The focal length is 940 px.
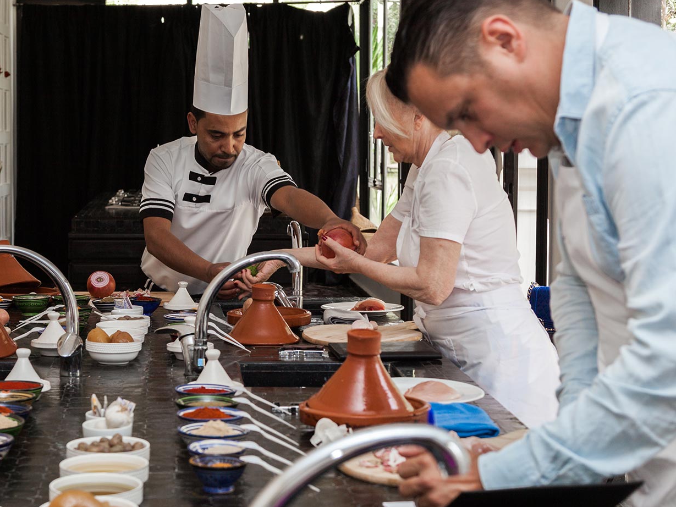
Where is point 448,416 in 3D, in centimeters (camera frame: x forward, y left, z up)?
(168, -19, -29)

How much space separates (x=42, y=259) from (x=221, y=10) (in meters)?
1.89

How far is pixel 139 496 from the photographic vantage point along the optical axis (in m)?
1.27

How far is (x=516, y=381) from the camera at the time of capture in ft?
8.16

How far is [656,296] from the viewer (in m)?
0.94

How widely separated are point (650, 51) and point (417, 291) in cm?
143

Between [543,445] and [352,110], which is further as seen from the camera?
[352,110]

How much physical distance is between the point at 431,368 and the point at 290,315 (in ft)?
2.22

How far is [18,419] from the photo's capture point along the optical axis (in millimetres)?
1552

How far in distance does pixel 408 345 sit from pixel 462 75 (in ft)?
4.75

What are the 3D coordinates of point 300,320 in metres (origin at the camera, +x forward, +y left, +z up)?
(2.83, 0.11, -0.20)

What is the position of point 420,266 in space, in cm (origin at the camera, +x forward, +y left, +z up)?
(239, -21, -3)

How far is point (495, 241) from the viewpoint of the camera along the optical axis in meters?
2.54

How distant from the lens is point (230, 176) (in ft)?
12.3

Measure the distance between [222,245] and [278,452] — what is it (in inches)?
89.3

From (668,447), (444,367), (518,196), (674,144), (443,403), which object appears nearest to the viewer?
(674,144)

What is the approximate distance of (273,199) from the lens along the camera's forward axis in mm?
3719

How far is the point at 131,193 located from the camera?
27.5 feet

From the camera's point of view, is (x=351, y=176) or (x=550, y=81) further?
(x=351, y=176)

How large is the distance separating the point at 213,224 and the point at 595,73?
2.86m

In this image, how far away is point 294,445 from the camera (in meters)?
1.64

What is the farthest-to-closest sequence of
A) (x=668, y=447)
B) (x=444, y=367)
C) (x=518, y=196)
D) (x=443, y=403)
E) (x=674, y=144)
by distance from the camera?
1. (x=518, y=196)
2. (x=444, y=367)
3. (x=443, y=403)
4. (x=668, y=447)
5. (x=674, y=144)

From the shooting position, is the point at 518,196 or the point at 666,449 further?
the point at 518,196
